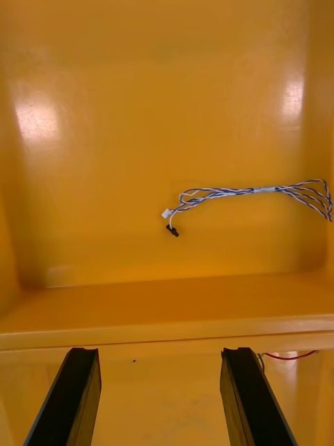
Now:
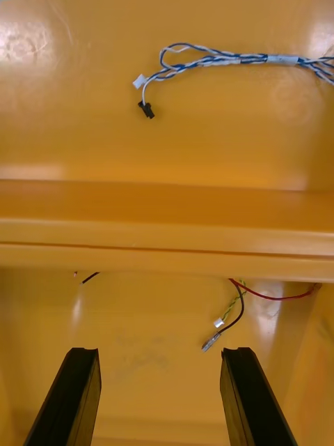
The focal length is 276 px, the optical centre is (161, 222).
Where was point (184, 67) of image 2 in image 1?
[196, 201]
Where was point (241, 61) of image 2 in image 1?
[236, 193]
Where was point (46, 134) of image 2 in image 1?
[101, 254]
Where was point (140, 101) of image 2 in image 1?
[168, 225]
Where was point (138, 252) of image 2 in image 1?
[182, 343]
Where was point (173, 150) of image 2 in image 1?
[195, 255]
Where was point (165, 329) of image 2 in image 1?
[202, 392]
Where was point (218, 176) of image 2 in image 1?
[230, 269]
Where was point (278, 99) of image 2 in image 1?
[266, 213]
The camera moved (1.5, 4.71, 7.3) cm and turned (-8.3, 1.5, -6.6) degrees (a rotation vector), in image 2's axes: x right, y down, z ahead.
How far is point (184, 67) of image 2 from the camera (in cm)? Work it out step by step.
In image 1: (196, 201)
Lens distortion: small
Without the rotation = (196, 201) rotated by (8.3, -1.5, 6.6) degrees = (194, 164)
Disparity in y = 164 - 67 = 97 px
Pixels from centre = 164 - 222 = -58 px
Depth = (focal length * move down - pixels from centre * move ahead) / disparity = (276 * 4.71 - (-58) * 7.3) / 97 = (1299.96 - (-423.4)) / 97 = 1723.36 / 97 = 17.8 cm
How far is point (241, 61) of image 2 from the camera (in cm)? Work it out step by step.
In image 1: (236, 193)
Lens distortion: small
Without the rotation = (236, 193) rotated by (8.3, -1.5, 6.6) degrees = (235, 161)
Disparity in y = 161 - 61 = 100 px
Pixels from centre = 161 - 222 = -61 px
Depth = (focal length * move down - pixels from centre * move ahead) / disparity = (276 * 4.71 - (-61) * 7.3) / 100 = (1299.96 - (-445.3)) / 100 = 1745.26 / 100 = 17.5 cm
